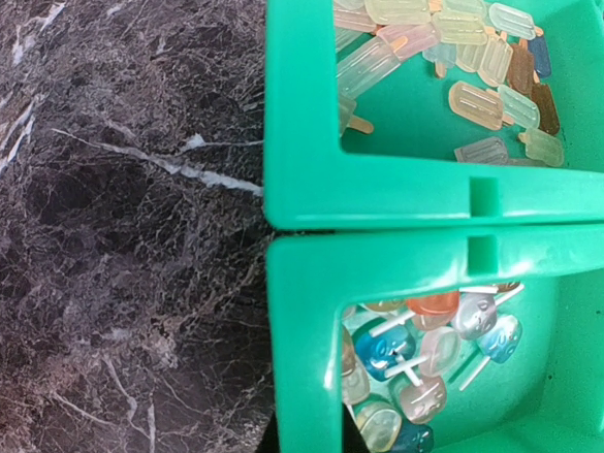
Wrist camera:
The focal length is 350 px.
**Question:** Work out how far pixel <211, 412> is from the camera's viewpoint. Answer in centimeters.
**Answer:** about 15.7 cm

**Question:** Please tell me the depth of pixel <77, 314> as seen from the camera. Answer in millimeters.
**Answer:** about 147 mm

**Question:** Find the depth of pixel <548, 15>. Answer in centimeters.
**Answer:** about 13.4 cm

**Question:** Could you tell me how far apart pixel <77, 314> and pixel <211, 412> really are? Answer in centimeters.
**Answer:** about 8.3 cm

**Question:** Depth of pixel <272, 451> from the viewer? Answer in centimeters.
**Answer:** about 6.7 cm

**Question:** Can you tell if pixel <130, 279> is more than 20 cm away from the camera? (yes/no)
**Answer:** no

